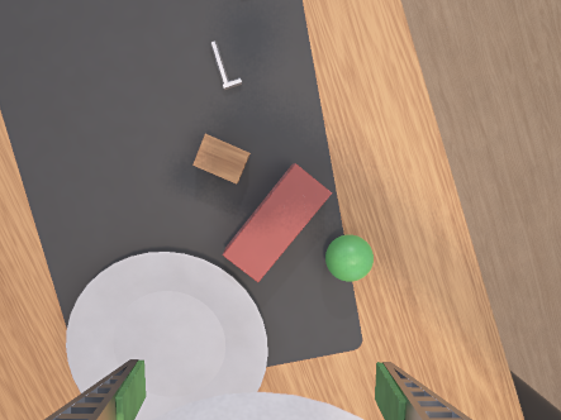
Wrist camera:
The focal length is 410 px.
the hex key at column 222, row 68 camera distance:
17.8 inches
the plate at column 169, row 329 camera distance:
19.0 inches
the point at column 303, row 214 camera distance:
17.4 inches
the ball at column 350, row 258 camera distance:
17.2 inches
the block at column 220, row 158 camera distance:
17.3 inches
the point at column 419, row 55 camera distance:
47.2 inches
the point at column 381, row 347 ↔ the block at column 220, row 158 distance:
11.7 inches
Euclidean distance the ball at column 350, row 258 to the hex key at column 222, row 68:
9.6 inches
